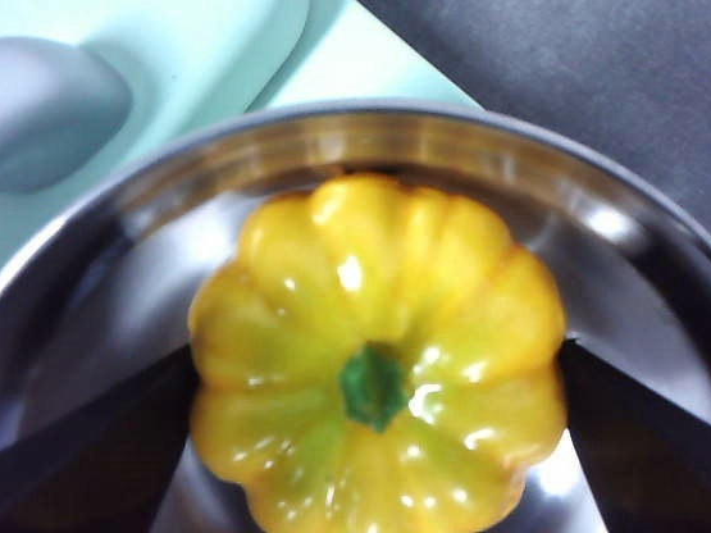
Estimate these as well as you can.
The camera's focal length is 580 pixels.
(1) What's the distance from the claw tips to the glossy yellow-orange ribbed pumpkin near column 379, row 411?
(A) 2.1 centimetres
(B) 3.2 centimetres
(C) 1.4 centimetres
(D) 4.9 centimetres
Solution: (B) 3.2 centimetres
